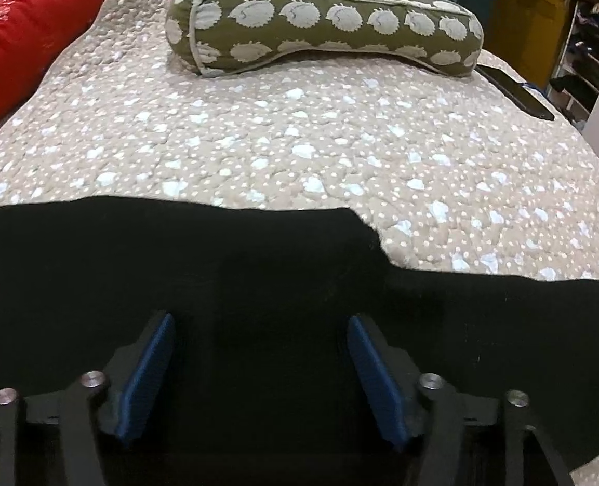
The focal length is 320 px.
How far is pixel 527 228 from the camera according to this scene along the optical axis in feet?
0.662

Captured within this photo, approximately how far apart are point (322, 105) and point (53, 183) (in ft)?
0.781

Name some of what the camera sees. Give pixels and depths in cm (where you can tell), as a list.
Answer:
- beige quilted bedspread (265,140): 23.1 cm
- black knit pants (109,296)

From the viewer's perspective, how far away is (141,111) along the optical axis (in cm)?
26.2

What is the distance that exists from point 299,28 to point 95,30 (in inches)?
12.48

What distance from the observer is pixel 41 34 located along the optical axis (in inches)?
9.63

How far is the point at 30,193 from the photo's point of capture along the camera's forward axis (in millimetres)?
180

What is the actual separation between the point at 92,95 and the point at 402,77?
1.196ft

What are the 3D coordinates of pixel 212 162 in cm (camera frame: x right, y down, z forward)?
(-5.9, -5.6, 21.2)

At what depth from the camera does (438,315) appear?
6.04 inches

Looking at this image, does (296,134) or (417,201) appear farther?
(296,134)

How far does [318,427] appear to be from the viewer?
124 millimetres

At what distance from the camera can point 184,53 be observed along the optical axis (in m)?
0.293

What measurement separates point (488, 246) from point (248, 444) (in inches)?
7.16

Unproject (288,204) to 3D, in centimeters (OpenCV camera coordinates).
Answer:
(-0.6, -2.3, 19.0)

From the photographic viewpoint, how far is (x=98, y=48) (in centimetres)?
33.0

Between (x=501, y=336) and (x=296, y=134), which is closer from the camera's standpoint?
(x=501, y=336)

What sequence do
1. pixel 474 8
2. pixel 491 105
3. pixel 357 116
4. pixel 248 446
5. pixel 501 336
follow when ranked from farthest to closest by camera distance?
pixel 474 8, pixel 491 105, pixel 357 116, pixel 501 336, pixel 248 446
